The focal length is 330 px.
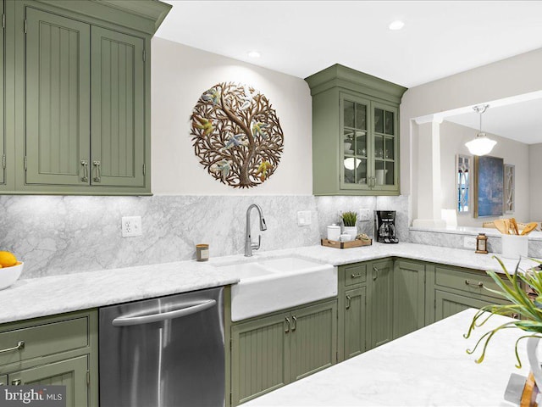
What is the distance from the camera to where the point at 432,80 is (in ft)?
10.3

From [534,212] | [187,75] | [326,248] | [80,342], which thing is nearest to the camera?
[80,342]

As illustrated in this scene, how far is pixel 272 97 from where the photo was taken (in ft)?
9.34

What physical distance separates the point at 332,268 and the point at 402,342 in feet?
4.35

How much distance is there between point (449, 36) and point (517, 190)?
5.98 metres

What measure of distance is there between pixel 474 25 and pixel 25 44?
2.62 meters

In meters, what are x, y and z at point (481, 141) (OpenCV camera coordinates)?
(2.46, -0.73, 3.81)

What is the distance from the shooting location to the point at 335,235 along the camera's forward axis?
3029mm

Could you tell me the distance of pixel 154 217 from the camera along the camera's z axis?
2.24 m

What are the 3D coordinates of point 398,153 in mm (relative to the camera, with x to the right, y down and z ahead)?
(1338, -520, 3424)

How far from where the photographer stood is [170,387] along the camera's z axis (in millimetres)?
1662

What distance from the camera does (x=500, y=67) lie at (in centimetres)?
266

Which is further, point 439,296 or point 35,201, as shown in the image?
point 439,296

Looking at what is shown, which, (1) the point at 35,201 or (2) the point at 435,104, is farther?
(2) the point at 435,104

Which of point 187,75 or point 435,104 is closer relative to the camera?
point 187,75

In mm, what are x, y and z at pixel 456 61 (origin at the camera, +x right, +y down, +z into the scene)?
(1527, -1170, 2691)

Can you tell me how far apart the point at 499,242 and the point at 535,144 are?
5939mm

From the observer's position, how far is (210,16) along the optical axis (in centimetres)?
204

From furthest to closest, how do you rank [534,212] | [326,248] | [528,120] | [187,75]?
[534,212] > [528,120] > [326,248] > [187,75]

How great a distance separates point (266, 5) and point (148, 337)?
6.38 ft

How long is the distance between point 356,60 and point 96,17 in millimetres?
1904

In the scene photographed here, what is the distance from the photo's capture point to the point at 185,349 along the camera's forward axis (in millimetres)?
1705

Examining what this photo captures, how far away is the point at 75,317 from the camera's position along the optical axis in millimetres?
1434
